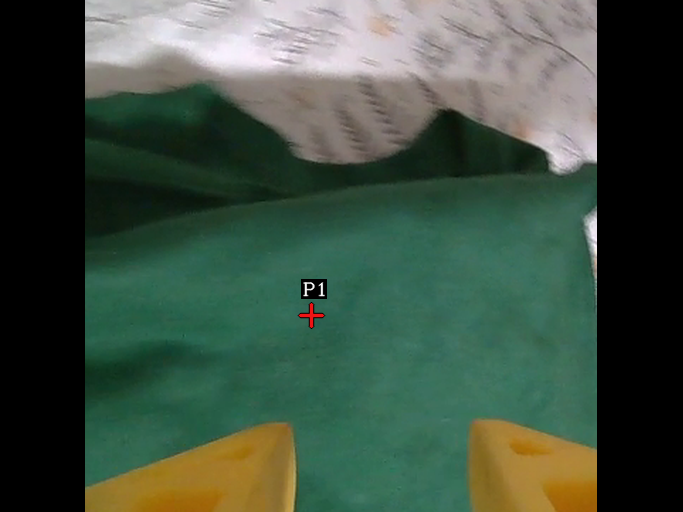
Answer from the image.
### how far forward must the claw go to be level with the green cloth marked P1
~80 mm.

